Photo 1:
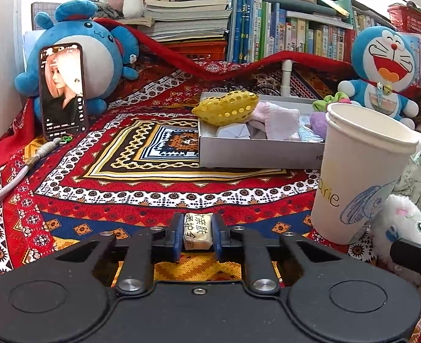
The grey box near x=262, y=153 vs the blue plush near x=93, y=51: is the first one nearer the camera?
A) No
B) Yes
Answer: B)
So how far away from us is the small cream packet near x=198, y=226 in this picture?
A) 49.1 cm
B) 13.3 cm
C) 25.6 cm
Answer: B)
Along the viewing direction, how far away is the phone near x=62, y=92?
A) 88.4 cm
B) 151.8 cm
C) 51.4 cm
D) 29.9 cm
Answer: D)
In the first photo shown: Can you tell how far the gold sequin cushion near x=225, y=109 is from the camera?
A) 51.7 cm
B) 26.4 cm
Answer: B)
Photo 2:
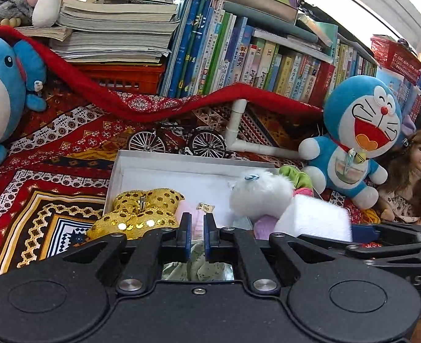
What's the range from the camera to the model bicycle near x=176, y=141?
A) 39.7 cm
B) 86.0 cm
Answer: A)
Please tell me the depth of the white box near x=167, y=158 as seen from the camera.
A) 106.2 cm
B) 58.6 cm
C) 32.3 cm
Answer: C)
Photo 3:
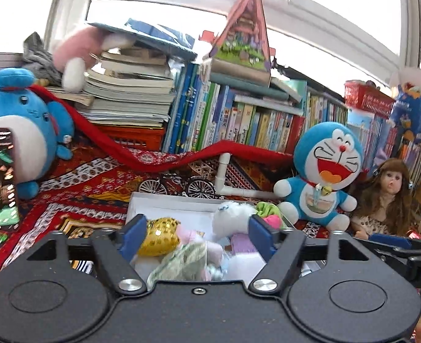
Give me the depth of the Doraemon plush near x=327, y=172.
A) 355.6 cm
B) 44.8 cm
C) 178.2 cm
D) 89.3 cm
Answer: B)
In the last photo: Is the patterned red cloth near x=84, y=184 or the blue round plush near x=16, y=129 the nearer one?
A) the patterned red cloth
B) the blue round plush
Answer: B)
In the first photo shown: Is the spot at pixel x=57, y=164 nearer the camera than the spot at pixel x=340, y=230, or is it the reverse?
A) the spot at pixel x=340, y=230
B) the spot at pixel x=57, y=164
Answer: A)
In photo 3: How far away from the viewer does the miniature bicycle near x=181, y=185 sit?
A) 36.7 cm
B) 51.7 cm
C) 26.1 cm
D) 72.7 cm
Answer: B)
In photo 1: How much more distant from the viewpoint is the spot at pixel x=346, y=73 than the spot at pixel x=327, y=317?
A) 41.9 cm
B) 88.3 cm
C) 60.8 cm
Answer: A)
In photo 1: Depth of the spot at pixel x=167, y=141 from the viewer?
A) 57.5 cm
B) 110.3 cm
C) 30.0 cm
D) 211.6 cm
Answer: C)
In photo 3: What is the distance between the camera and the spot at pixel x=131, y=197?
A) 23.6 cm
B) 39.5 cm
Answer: B)
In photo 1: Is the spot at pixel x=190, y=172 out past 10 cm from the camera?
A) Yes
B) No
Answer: A)
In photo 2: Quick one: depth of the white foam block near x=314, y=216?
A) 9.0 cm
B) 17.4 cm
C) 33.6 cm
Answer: B)
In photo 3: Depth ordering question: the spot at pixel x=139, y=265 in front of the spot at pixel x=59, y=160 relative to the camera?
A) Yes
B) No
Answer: A)
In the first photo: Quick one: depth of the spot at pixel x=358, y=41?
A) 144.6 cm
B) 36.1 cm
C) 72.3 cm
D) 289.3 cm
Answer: B)
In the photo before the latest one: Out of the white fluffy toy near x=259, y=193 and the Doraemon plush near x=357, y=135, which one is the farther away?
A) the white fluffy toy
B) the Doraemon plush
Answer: B)
